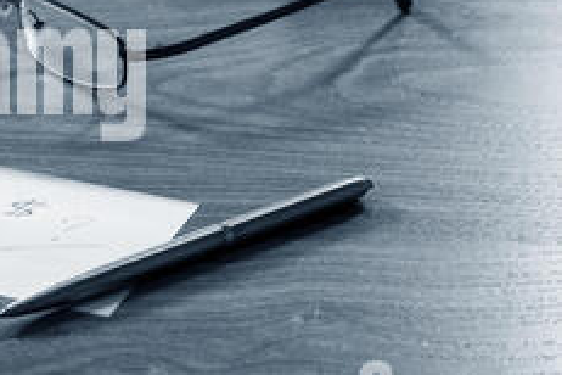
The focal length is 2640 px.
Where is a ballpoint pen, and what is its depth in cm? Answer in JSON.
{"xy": [190, 247], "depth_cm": 80.4}
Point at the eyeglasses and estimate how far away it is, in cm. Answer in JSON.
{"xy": [66, 25], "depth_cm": 92.1}
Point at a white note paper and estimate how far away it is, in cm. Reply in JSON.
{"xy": [25, 232], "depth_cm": 82.1}
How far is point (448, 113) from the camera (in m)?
0.89
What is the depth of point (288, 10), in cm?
94.5
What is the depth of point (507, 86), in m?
0.91
